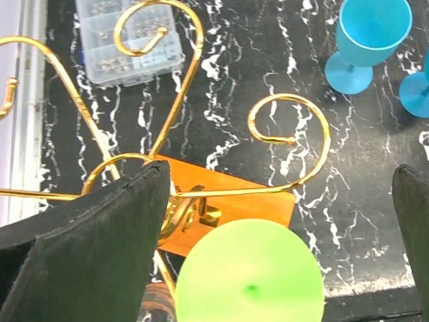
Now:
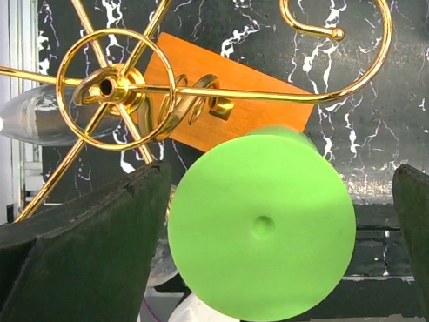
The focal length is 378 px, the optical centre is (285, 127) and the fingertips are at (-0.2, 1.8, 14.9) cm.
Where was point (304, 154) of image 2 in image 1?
[281, 231]
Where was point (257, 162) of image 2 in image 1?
[242, 240]
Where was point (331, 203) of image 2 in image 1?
[303, 268]
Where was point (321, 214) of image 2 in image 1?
[297, 279]
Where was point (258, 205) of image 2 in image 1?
[246, 276]
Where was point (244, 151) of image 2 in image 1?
[232, 232]
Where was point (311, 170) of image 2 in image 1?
[283, 243]
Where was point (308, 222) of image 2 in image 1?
[286, 286]
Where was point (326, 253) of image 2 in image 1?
[305, 310]
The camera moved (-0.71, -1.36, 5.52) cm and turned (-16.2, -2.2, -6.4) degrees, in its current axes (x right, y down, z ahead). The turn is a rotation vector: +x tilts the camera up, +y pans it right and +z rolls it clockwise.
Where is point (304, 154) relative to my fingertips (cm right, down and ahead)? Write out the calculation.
Same point in image 1: (281, 231)
Lens distortion: small
Corrected for the turn = (281, 231) rotated by (16.2, 2.2, 6.4) degrees = (290, 122)
Shift in y = 122 − 154 = -32 px
Pixels from centre = 122 − 127 = -5 px
Depth = (focal length × move down − pixels from centre × move ahead) ÷ shift = (378 × (-1.36) − (-5) × 5.52) ÷ (-32) = (-514.08 − (-27.6)) ÷ (-32) = -486.48 ÷ (-32) = 15.2 cm
Right of the camera = (x − centre x) × depth ÷ focal length = (304 − 285) × 15.2 ÷ 378 = 0.8 cm
Down from the camera = (y − centre y) × depth ÷ focal length = (154 − 127) × 15.2 ÷ 378 = 1.1 cm
From the fingertips = (right, down, depth) − fingertips = (0.8, 1.1, 15.2) − (-0.2, 1.8, 14.9) = (1.0, -0.7, 0.3) cm
Between the fingers? maybe
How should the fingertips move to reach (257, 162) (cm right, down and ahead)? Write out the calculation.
Same point in image 1: (242, 240)
Lens distortion: small
Corrected for the turn = (242, 240) rotated by (16.2, 2.2, 6.4) degrees = (252, 126)
Shift in y = 126 − 162 = -36 px
Pixels from centre = 126 − 127 = -1 px
Depth = (focal length × move down − pixels from centre × move ahead) ÷ shift = (378 × (-1.36) − (-1) × 5.52) ÷ (-36) = (-514.08 − (-5.52)) ÷ (-36) = -508.56 ÷ (-36) = 14.1 cm
Right of the camera = (x − centre x) × depth ÷ focal length = (257 − 285) × 14.1 ÷ 378 = -1.0 cm
Down from the camera = (y − centre y) × depth ÷ focal length = (162 − 127) × 14.1 ÷ 378 = 1.3 cm
From the fingertips = (right, down, depth) − fingertips = (-1.0, 1.3, 14.1) − (-0.2, 1.8, 14.9) = (-0.8, -0.5, -0.8) cm
Between the fingers? yes
